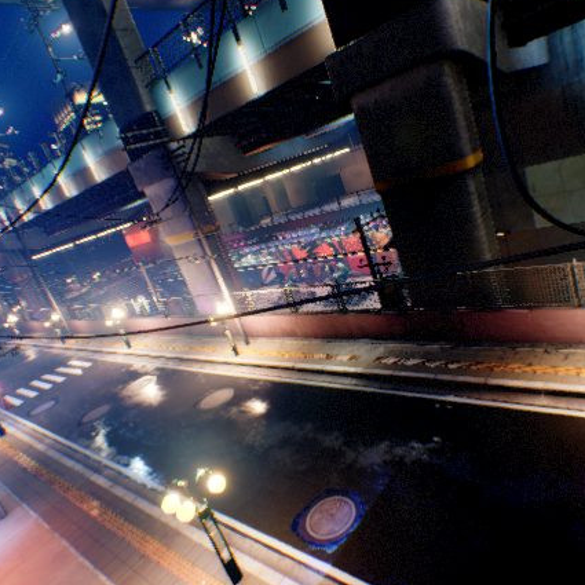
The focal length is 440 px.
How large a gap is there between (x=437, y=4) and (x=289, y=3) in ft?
18.4

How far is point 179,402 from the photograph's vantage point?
16.9 metres

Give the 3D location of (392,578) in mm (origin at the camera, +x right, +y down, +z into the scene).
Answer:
(1673, 4704, 7190)

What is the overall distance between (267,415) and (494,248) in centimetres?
897

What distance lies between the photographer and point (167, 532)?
10.0 m

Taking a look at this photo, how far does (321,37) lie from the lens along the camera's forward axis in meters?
14.4

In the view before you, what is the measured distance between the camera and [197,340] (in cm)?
2272

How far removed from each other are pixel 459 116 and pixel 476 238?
362 centimetres

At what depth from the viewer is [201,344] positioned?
21.8 m

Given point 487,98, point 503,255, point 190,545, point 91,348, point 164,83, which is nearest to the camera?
point 190,545

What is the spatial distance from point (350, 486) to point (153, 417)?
30.7ft

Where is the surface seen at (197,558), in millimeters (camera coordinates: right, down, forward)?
(-1851, 5272, 8979)

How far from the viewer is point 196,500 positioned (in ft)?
36.3

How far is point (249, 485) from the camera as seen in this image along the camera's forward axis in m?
10.8

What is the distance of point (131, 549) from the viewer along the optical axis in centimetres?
994

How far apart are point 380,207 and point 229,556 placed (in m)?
35.5

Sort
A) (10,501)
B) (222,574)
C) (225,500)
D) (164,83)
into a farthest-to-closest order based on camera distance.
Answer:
(164,83), (10,501), (225,500), (222,574)

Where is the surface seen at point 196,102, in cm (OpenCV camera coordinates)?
(-414, -831, 1951)

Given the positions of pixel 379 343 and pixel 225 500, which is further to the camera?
pixel 379 343

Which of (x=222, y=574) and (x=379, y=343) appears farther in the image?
(x=379, y=343)

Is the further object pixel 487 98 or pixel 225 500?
pixel 487 98

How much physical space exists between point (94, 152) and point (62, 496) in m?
20.3

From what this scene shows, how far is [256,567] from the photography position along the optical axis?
8192mm
